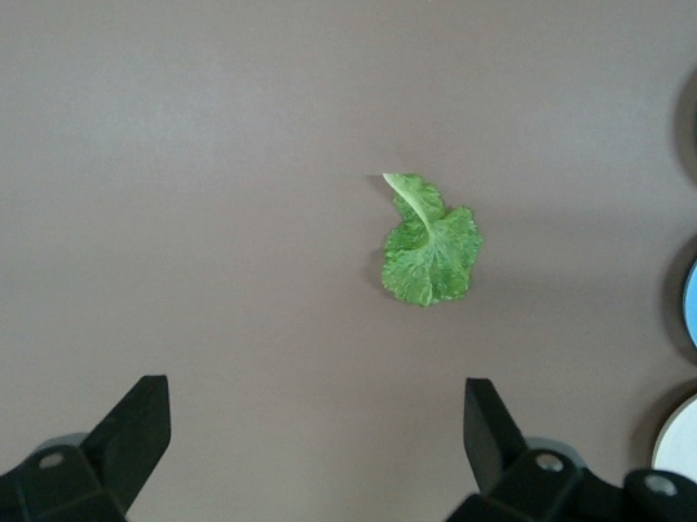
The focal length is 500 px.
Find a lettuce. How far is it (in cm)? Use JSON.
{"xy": [431, 251], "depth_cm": 58.4}
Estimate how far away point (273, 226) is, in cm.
59.8
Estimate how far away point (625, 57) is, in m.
0.581
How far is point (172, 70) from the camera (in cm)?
57.6
